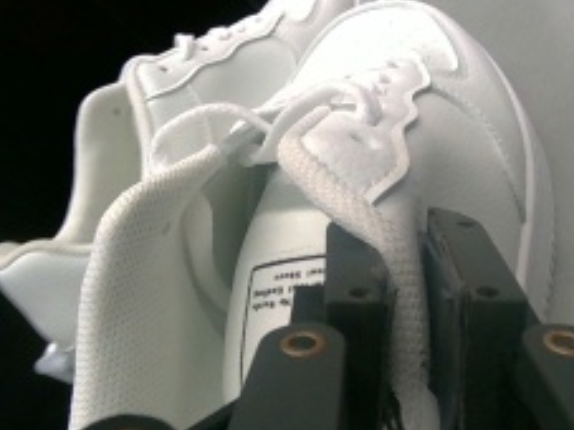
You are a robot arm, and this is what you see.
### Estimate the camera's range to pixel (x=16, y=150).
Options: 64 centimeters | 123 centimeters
123 centimeters

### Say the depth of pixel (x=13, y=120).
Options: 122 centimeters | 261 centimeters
122 centimeters

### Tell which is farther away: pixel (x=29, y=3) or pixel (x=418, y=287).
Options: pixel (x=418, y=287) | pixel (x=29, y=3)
pixel (x=29, y=3)

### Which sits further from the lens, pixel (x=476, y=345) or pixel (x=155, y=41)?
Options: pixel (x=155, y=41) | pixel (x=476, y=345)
pixel (x=155, y=41)

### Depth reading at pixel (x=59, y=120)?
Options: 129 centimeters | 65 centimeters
129 centimeters

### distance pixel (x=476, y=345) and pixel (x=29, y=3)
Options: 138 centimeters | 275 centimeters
138 centimeters

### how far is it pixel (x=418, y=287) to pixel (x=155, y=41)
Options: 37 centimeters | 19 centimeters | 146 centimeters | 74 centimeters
146 centimeters

